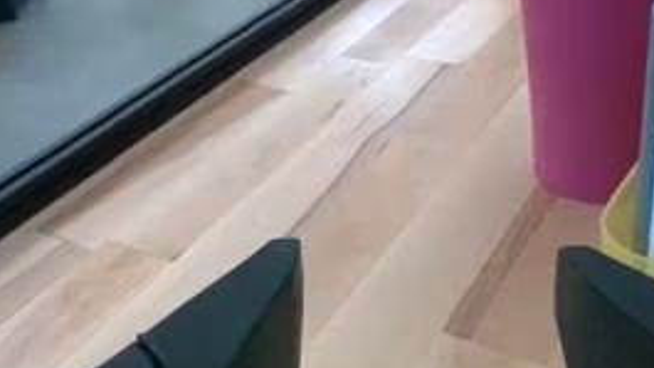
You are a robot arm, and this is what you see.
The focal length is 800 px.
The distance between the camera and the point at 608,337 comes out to 8.8 centimetres.
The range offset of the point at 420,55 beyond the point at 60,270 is 13.4 centimetres.
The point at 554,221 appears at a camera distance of 36.0 centimetres.
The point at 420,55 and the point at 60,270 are 25.6 centimetres apart.
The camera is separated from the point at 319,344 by 31.5 centimetres.
